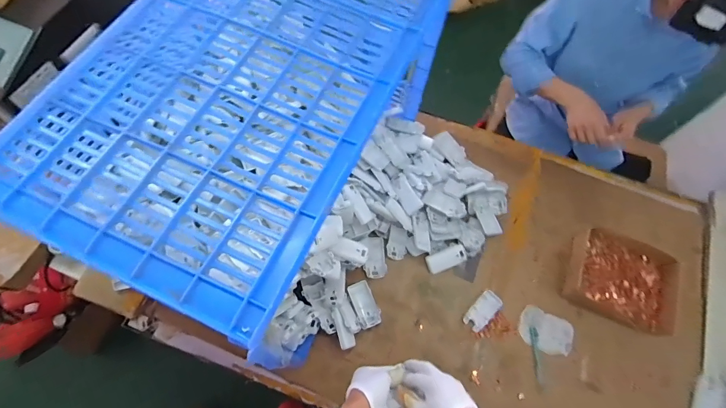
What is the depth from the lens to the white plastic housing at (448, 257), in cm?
87.2
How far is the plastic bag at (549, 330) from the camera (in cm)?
82.7
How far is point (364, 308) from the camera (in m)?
0.819
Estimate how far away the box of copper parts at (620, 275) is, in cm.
86.0
